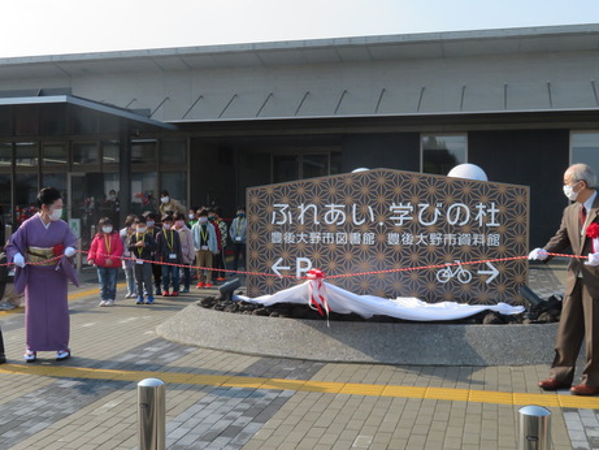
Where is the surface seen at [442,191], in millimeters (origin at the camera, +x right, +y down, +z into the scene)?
(1788, -414, 9047)

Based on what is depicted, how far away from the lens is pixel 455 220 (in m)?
9.01

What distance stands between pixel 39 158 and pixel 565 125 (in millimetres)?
16775

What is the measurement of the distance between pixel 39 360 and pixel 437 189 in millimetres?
5149

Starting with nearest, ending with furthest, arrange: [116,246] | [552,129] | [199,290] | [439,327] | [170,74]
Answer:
[439,327], [116,246], [199,290], [552,129], [170,74]

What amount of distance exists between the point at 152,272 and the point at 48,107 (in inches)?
220

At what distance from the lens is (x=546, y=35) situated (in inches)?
786

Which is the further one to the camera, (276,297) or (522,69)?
(522,69)

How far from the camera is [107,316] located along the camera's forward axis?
36.7 ft

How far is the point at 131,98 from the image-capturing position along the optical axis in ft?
78.6

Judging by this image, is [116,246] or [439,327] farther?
[116,246]

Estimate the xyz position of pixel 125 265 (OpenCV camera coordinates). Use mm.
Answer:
(-3315, 779, 13658)

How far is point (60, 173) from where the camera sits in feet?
79.5

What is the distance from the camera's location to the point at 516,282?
894 centimetres

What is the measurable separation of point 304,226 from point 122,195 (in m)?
12.6

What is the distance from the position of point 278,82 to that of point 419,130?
15.9 ft

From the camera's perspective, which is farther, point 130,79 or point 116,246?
point 130,79

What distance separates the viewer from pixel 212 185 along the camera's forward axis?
24325 mm

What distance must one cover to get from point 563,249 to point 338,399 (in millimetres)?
2683

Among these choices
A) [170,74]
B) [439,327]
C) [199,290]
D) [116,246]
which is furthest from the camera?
[170,74]

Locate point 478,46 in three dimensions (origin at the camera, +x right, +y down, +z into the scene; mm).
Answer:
(5112, -5094, 20685)

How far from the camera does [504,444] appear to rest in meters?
5.30

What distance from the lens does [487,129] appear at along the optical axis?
20.6 meters
